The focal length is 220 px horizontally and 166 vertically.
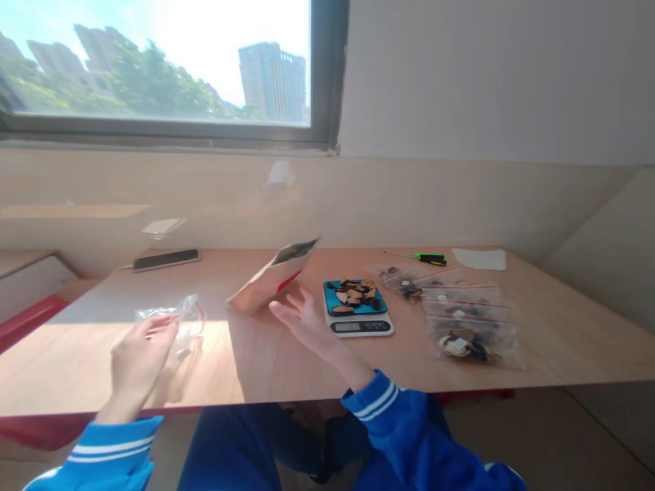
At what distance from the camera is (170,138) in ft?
1.743

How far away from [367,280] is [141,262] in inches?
24.87

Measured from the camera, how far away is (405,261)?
0.660 m

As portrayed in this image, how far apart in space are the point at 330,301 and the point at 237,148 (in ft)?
1.774

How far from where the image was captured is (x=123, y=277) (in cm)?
55.2

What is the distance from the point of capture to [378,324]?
43.9 cm

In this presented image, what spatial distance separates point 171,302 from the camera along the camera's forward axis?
490mm

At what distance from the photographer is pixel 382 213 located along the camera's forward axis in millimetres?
962

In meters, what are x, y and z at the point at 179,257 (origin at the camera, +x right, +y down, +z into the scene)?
(-0.446, 0.050, 0.653)

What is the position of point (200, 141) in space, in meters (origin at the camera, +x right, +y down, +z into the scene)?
(-0.310, -0.338, 0.535)

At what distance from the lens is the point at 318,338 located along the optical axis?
27.3cm

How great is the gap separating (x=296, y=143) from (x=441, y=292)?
581mm

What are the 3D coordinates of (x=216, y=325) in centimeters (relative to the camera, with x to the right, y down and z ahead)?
(-22.4, 21.6, 43.7)

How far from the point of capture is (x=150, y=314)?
38.6cm

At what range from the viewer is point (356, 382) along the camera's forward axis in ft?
0.855

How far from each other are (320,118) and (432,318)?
631 millimetres
